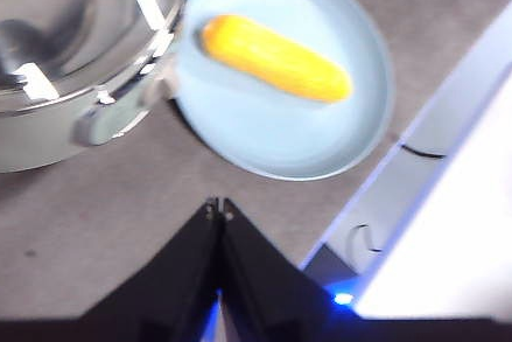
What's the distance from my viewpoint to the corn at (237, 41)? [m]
0.421 m

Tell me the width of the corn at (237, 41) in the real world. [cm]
3.9 cm

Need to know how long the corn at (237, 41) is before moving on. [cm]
13.3 cm

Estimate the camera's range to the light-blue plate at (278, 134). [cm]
43.8 cm

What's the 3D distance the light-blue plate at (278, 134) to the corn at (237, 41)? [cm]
8.5 cm

